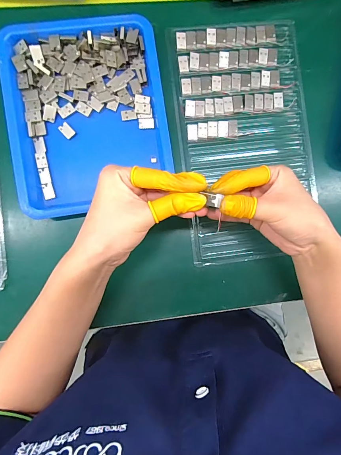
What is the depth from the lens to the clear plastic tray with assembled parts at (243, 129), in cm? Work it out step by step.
Edge pixels: (230, 24), (259, 259)
True span across the view: about 29.5 cm
Span in pixels = sqrt((259 - 230)^2 + (259 - 24)^2) = 237 px
Focal length: about 290 px
Depth = focal length * true span / span in pixels = 290 * 29.5 / 237 = 36.1 cm
